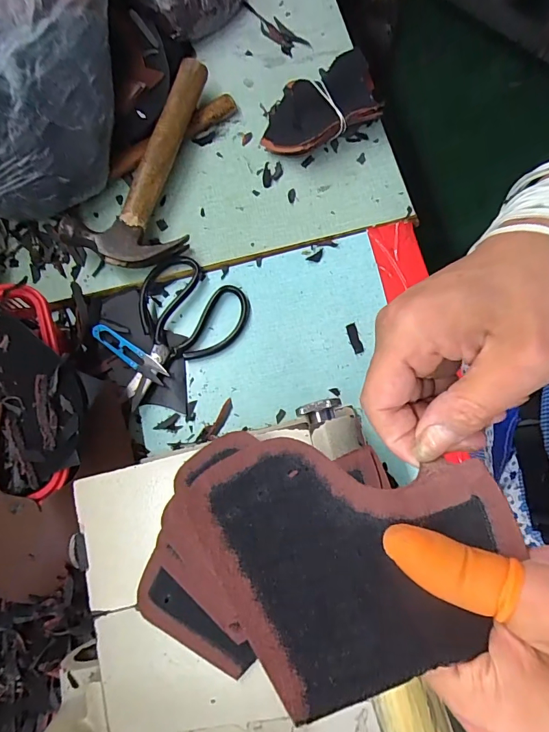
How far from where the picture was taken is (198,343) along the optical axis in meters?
0.46

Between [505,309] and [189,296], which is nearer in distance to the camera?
[505,309]

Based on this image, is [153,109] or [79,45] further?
[153,109]

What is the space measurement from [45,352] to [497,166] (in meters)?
1.67

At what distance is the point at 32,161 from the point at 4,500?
0.32 metres

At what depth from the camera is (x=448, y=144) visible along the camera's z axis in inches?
57.40

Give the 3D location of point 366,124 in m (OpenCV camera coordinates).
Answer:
(0.111, -0.293, 0.494)

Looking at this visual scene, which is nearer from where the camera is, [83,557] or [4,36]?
[83,557]

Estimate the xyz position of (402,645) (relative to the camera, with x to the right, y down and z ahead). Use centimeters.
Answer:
(4.4, 9.6, 14.0)

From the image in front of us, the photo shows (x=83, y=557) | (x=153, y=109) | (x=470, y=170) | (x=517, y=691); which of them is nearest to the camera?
(x=517, y=691)

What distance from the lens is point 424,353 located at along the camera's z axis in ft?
0.54

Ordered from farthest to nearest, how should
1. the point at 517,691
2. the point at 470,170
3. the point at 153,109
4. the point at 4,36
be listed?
1. the point at 470,170
2. the point at 153,109
3. the point at 4,36
4. the point at 517,691

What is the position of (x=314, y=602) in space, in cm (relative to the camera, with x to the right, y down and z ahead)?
(1.4, 8.5, 14.6)

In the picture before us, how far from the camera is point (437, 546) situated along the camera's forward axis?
15.5 centimetres

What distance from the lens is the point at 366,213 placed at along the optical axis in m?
0.48

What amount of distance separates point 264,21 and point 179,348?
441mm

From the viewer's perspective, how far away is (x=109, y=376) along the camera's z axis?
0.46m

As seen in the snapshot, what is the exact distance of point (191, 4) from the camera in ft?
1.53

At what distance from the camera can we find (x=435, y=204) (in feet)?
5.02

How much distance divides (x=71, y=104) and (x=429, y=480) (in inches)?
18.05

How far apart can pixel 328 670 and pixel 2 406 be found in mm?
368

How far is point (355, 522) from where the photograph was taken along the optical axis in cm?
16.9

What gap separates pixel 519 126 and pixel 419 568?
5.648ft
